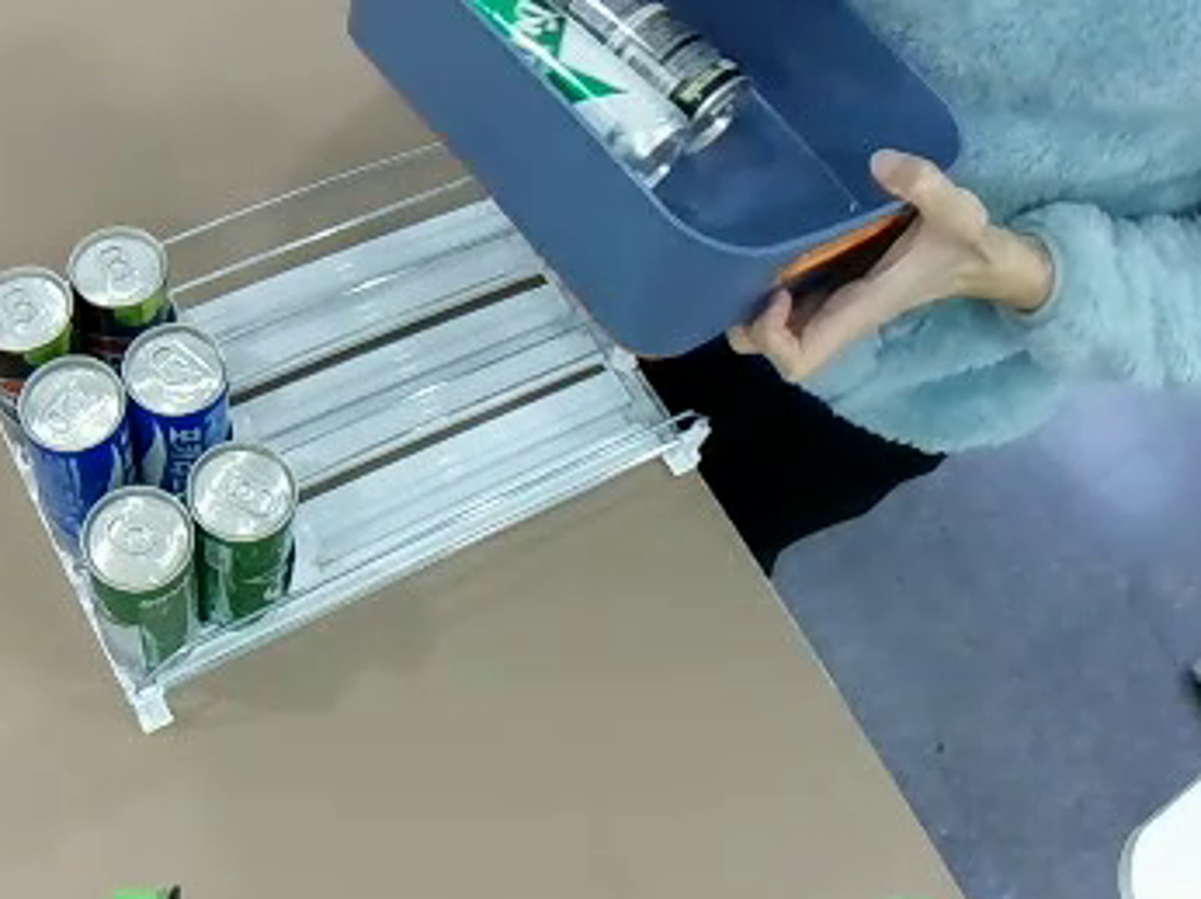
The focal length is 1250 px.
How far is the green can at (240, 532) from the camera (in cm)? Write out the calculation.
Physical span ~ 4.3 cm
Endpoints: (199, 532), (293, 532)
Apparent span = 293 - 199 = 94 px
Depth = focal length * physical span / apparent span = 1250 * 4.3 / 94 = 57.2 cm
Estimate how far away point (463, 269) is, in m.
0.802
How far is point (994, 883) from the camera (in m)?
1.702
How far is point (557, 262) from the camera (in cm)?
54.8
